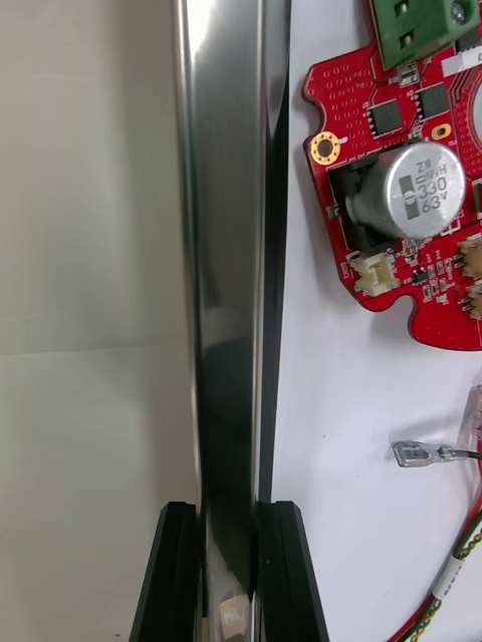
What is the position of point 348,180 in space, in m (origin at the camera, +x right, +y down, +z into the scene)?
(0.028, -0.034, 0.096)

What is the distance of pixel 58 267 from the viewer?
97mm

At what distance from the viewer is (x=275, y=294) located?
10.9 cm

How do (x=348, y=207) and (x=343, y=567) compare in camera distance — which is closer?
(x=348, y=207)

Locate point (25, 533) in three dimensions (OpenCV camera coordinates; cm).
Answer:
(-6.9, 7.1, 13.1)

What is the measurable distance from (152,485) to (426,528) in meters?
0.12

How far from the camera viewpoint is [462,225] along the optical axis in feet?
0.35

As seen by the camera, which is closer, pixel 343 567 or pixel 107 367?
pixel 107 367

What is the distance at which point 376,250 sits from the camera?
0.10 m

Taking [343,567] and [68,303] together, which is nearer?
[68,303]

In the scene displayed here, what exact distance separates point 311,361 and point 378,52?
80 mm

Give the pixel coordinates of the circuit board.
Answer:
(403, 202)

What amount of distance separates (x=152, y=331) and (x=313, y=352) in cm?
4.8

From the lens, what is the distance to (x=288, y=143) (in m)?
0.09

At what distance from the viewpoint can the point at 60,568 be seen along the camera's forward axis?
14.1cm

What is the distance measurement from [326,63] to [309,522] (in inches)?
5.93

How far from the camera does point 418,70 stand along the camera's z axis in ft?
0.30

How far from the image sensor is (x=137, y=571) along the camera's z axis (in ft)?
0.49
